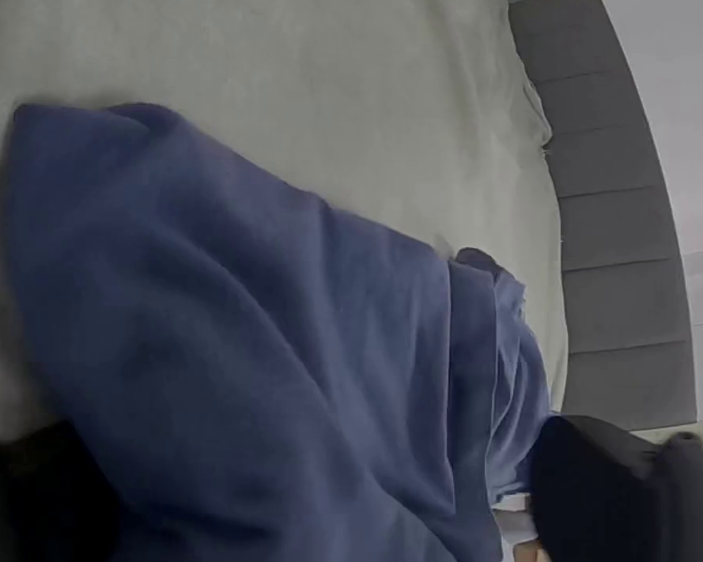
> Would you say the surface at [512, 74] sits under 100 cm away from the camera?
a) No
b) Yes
b) Yes
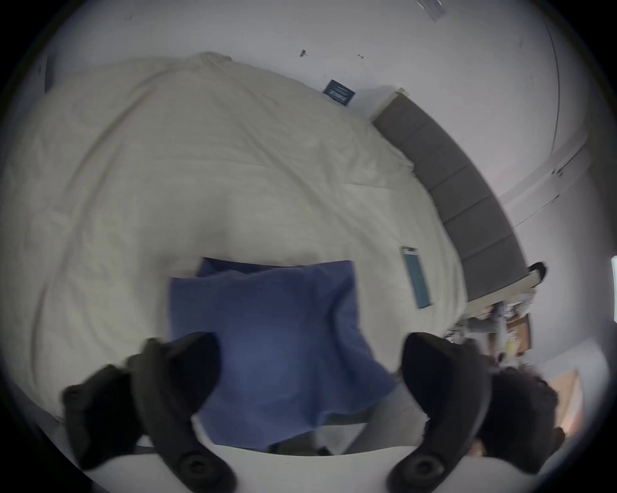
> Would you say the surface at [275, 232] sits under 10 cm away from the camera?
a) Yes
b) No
b) No
